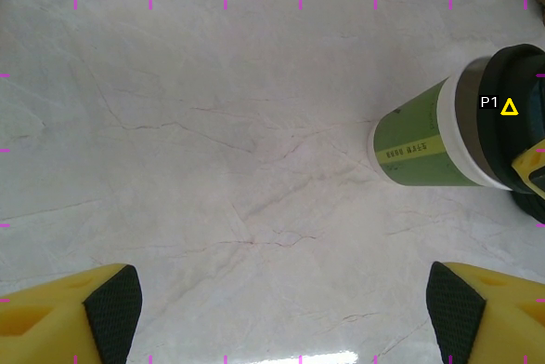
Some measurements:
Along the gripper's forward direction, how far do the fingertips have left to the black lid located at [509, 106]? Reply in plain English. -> Estimated 11.6 centimeters.
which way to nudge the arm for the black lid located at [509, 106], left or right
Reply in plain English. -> Right, that's it.
